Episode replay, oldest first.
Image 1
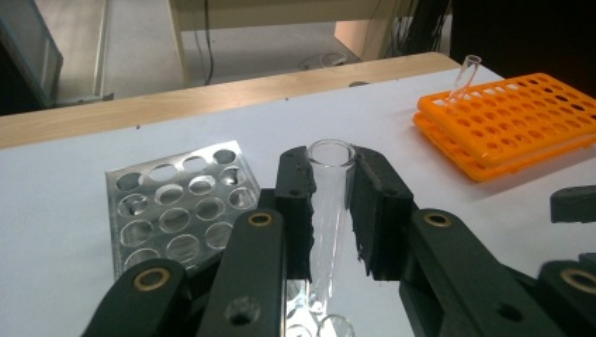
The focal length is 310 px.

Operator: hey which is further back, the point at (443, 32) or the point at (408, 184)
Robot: the point at (443, 32)
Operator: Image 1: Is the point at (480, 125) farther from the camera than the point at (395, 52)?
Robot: no
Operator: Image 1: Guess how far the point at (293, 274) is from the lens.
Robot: approximately 0.087 m
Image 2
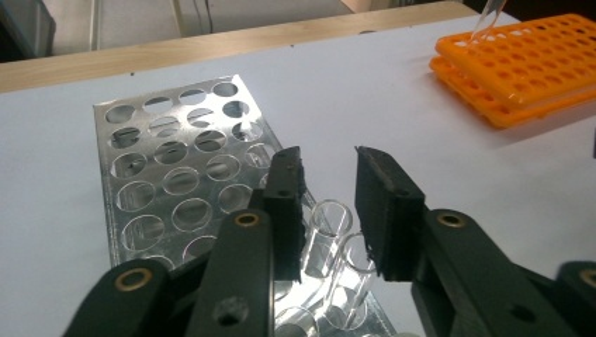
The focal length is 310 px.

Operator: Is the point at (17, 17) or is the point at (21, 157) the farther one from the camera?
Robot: the point at (17, 17)
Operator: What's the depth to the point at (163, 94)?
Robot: approximately 0.211 m
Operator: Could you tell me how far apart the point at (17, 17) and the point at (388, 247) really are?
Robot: approximately 1.673 m
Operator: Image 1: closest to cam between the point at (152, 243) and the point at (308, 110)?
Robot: the point at (152, 243)
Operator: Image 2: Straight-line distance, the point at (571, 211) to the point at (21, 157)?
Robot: approximately 0.472 m
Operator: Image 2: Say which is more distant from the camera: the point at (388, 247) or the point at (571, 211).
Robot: the point at (571, 211)
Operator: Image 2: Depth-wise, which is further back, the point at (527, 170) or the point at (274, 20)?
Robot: the point at (274, 20)
